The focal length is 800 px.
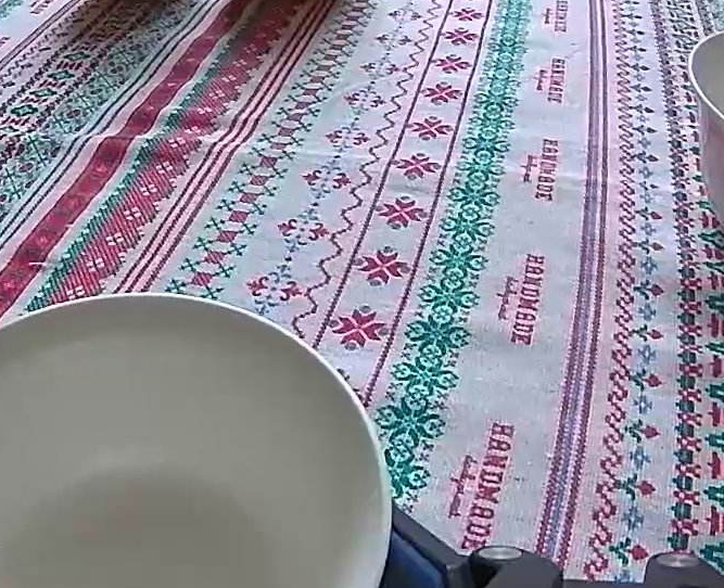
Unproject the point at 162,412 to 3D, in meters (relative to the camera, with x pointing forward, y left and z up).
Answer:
(0.159, 0.040, -0.024)

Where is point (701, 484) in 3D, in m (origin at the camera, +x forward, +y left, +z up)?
(0.201, -0.094, -0.049)

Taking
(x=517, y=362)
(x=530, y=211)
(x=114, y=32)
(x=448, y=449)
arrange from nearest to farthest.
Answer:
(x=448, y=449) → (x=517, y=362) → (x=530, y=211) → (x=114, y=32)

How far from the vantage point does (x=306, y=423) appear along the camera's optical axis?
14.7 centimetres

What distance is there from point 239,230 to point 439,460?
0.386 ft

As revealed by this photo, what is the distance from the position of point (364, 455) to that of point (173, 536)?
4.7 cm

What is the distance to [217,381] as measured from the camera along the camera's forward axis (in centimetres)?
15.7

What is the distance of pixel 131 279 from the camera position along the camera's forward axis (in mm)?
267

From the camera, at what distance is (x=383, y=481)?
131 millimetres

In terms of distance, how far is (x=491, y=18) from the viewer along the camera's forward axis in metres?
0.399

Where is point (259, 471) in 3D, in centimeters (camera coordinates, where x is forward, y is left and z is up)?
(15.1, 1.9, -3.4)

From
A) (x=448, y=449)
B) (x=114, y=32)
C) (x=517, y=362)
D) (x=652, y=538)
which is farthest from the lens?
(x=114, y=32)

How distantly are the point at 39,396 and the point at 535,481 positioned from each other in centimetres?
12.5

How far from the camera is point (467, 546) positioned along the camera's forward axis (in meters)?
0.192

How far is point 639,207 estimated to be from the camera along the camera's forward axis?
28.2cm

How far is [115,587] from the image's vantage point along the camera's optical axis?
5.95 inches

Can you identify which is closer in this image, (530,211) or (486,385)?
(486,385)

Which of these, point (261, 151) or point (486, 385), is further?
point (261, 151)

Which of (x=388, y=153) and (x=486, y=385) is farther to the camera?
(x=388, y=153)

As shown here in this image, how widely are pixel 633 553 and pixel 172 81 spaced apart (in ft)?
0.951

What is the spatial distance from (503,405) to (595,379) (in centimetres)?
3.0

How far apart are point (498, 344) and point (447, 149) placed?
103 mm

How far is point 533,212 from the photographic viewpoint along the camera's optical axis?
0.931 ft
